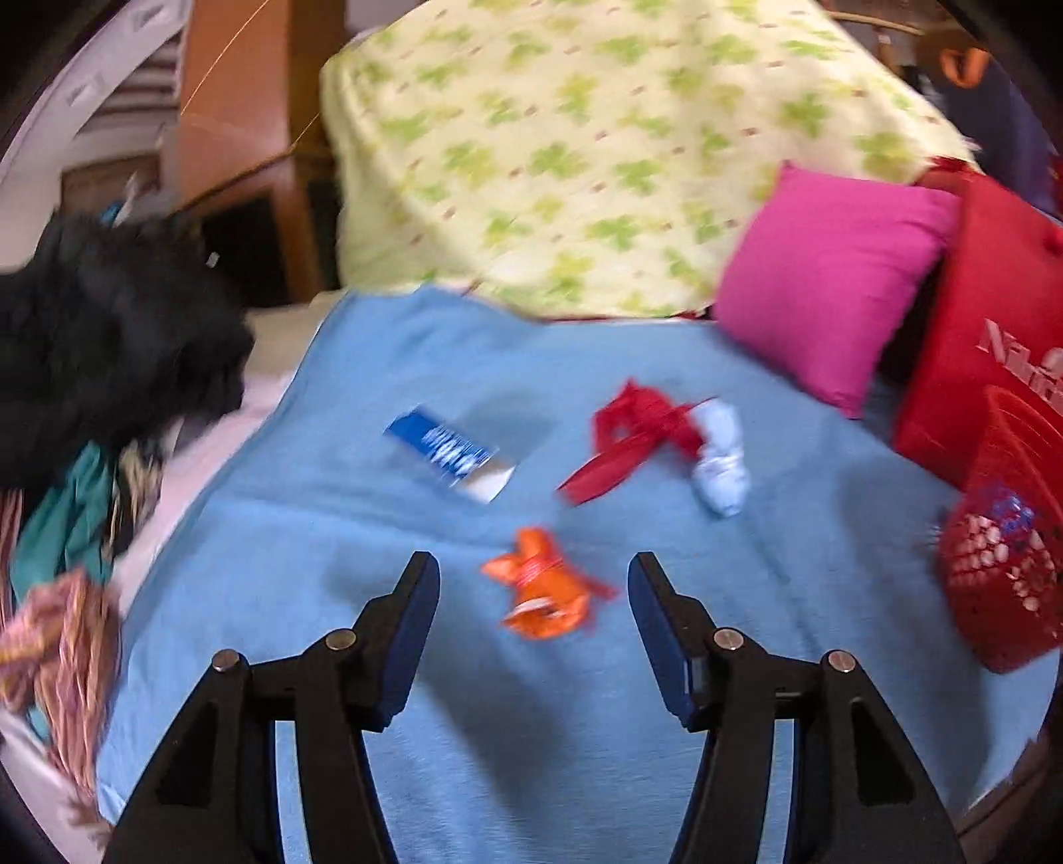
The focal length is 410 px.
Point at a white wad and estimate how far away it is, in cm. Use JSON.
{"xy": [722, 468], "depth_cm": 27.0}
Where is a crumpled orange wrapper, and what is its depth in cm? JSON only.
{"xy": [541, 587], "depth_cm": 22.1}
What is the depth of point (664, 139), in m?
0.70
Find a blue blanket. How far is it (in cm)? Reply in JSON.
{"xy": [333, 530], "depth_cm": 29.0}
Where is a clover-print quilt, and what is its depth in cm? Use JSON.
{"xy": [598, 145], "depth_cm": 74.0}
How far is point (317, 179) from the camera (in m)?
0.72
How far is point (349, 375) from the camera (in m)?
0.53
